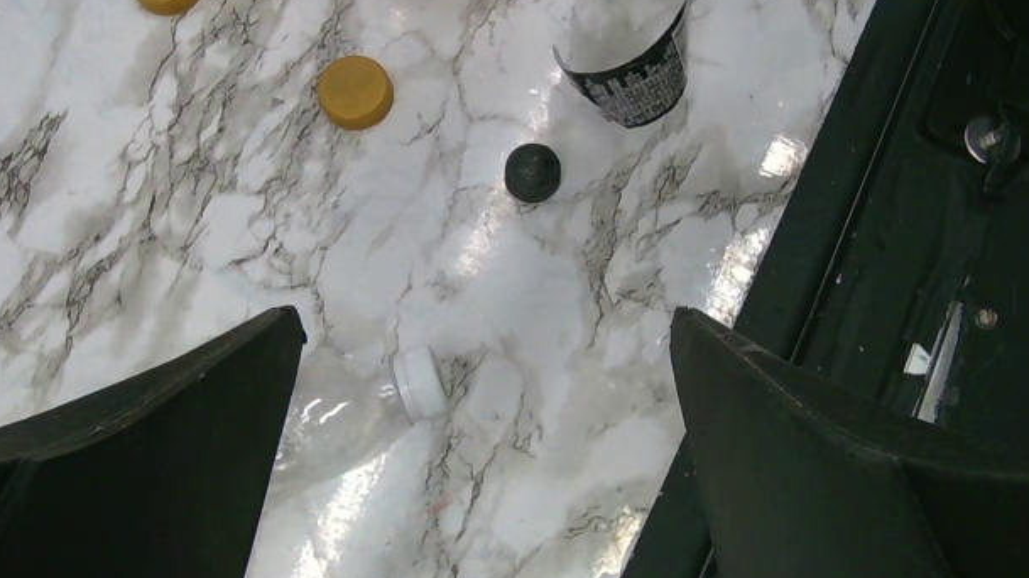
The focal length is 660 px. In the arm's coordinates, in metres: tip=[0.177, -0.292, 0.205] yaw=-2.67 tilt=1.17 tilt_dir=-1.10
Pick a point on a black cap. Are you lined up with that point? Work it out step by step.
Black cap: pixel (534, 173)
Spot straight below the gripper: (497, 387)
Offset right in the image ≈ 0.019 m
Offset up in the image ≈ 0.107 m
Image right, in the arm's axes = (cos(yaw), sin(yaw)) = (cos(-2.67), sin(-2.67)) = (-0.891, -0.454)
Image up, in the arm's axes = (-sin(yaw), cos(yaw)) = (0.454, -0.891)
Move = offset right × image right + offset up × image up = 0.019 × (-0.891, -0.454) + 0.107 × (0.454, -0.891) = (0.032, -0.104) m
Target = tip + move = (0.177, -0.292) + (0.032, -0.104) = (0.209, -0.396) m
Distance to move = √(0.032² + (-0.104)²) = 0.109 m
Lined up (within 0.02 m)? 0.109 ≥ 0.02, so no
